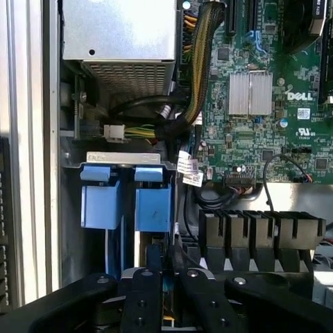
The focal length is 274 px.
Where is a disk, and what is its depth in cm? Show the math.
Location: (152, 208)
Endpoints: (152, 189), (152, 231)
Apparent span = 231 − 189 = 42 px
Real span ≈ 2.6 cm
Depth = focal length × real span ÷ apparent span = 274 × 2.6 ÷ 42 = 17.0 cm
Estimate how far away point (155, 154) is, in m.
0.164
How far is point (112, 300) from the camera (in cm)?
9.9
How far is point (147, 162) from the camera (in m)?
0.164
